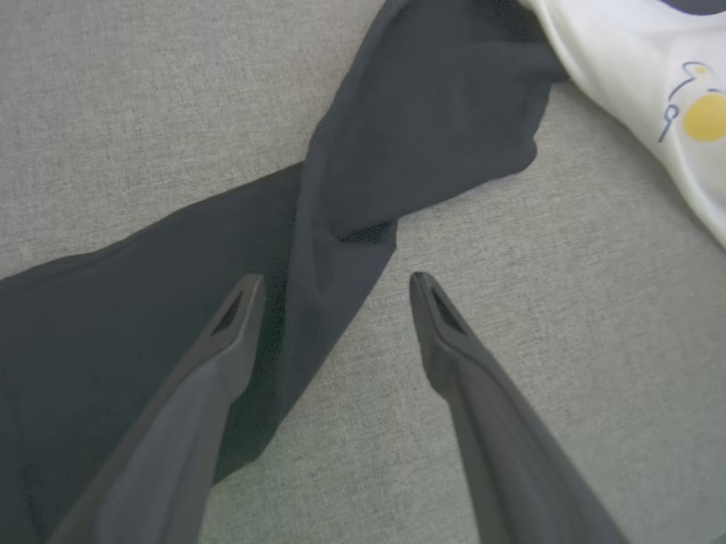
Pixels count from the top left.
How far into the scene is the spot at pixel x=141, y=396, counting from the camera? 13.0 cm
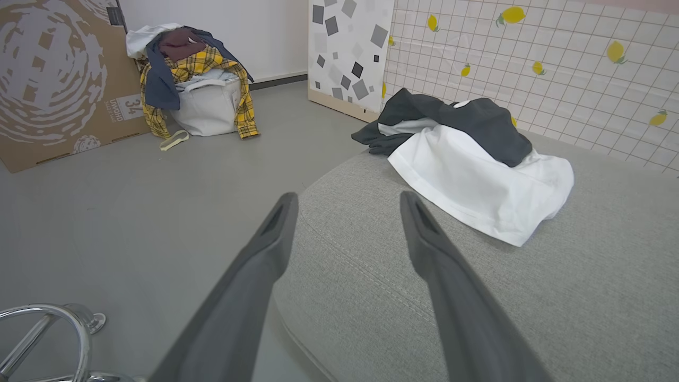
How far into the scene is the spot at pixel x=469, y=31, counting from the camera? 90.6 cm
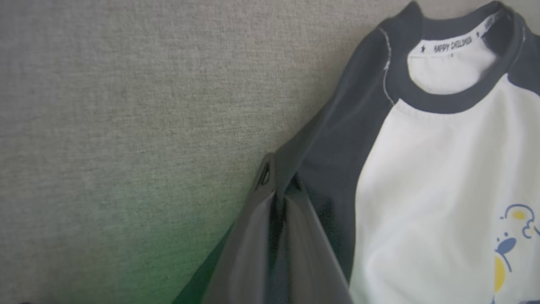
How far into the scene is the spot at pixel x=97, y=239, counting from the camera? 8.3 cm
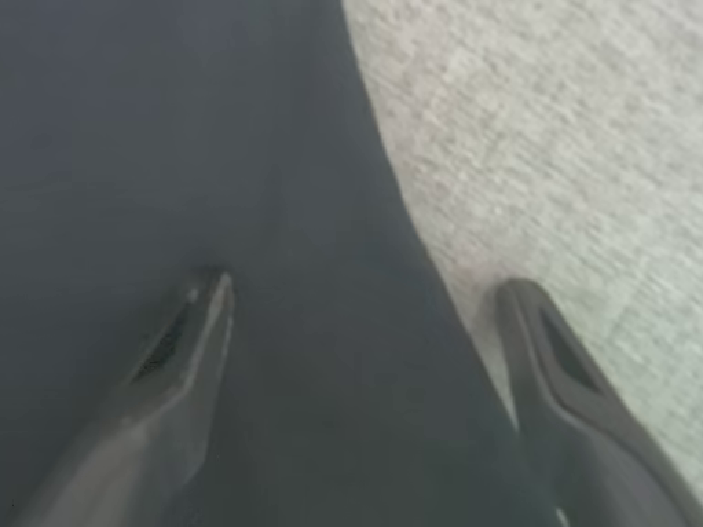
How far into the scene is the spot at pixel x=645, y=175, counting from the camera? 10.8 cm
